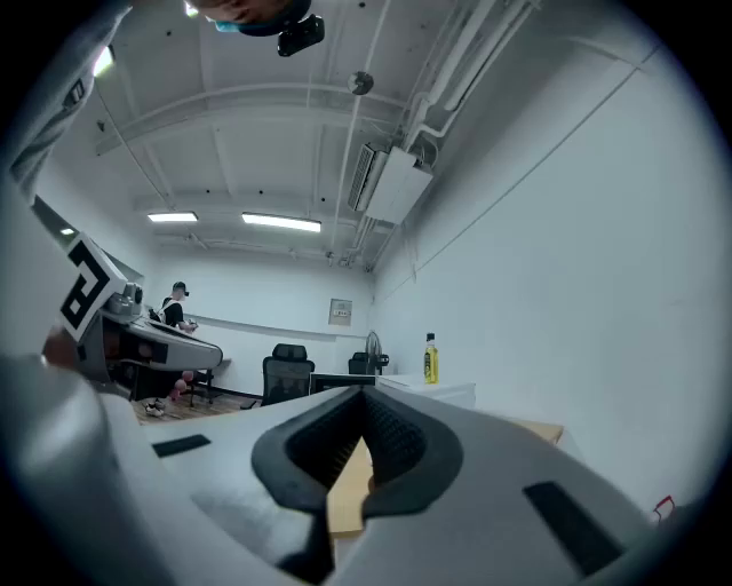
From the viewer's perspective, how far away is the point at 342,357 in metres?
3.34

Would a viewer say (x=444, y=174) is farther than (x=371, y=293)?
No

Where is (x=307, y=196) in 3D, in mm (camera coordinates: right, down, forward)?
(-943, -1648, 2467)

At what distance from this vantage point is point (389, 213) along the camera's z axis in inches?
83.65

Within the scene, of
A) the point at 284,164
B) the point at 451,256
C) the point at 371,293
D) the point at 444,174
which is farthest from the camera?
the point at 371,293

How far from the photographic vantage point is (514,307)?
2.777 ft

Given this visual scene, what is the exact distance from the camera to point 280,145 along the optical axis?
1.64 meters

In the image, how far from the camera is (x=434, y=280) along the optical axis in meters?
1.73

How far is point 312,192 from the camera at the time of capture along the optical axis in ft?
7.88

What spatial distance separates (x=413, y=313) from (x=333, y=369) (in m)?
2.10

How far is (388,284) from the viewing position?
2.98 m

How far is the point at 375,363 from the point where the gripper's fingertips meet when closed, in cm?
222.0

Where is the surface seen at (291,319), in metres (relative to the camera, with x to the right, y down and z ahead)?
(-1.485, 0.422, 3.271)

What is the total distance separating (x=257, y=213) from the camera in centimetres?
207.4

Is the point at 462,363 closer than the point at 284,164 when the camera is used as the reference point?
Yes

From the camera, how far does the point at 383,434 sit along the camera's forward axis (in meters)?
0.08

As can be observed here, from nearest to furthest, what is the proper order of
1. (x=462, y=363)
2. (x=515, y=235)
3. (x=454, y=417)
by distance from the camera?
(x=454, y=417) < (x=515, y=235) < (x=462, y=363)

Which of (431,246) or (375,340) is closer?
(431,246)

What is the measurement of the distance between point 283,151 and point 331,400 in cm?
276.6

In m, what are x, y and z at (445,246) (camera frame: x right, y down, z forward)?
(0.796, -0.520, 1.600)

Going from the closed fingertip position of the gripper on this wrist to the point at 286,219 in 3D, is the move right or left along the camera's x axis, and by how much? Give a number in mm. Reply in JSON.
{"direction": "left", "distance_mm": 1108}

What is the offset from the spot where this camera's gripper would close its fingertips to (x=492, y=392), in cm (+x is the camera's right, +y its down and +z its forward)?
(80.3, 53.4, 76.0)

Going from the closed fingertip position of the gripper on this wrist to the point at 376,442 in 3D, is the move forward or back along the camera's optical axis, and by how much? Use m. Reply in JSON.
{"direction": "back", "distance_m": 0.022}

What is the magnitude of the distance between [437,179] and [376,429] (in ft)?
8.19

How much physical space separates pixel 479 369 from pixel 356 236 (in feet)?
8.78

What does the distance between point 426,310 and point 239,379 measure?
3.59 metres

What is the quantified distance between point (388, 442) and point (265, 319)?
368.6 cm
